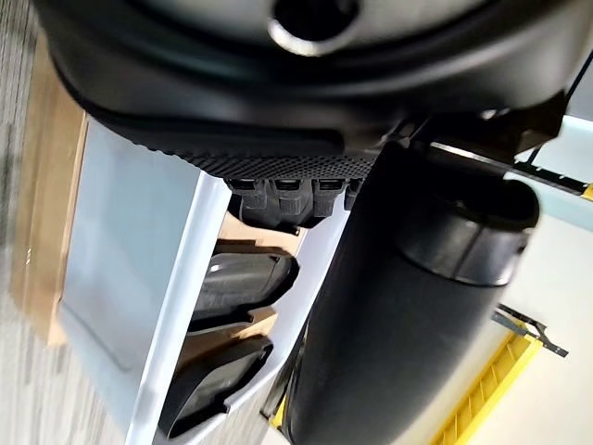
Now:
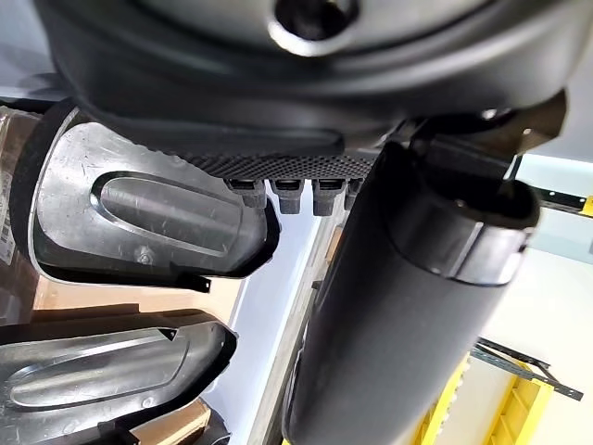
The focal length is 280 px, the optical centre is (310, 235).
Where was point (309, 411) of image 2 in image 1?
on the gripper
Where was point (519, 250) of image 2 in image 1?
on the gripper
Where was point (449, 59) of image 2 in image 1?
on the gripper
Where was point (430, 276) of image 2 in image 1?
on the gripper
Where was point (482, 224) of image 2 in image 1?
on the gripper
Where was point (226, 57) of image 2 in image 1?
on the gripper
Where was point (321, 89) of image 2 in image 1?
on the gripper
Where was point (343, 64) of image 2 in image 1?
on the gripper
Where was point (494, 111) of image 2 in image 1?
on the gripper
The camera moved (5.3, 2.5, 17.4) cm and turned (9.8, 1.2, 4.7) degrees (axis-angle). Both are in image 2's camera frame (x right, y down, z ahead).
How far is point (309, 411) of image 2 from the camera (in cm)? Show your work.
Match in image 1: it moves with the camera, so can't triangulate
Estimated depth ≈ 7.2 cm
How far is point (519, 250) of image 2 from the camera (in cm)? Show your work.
Match in image 1: it moves with the camera, so can't triangulate
Estimated depth ≈ 4.8 cm
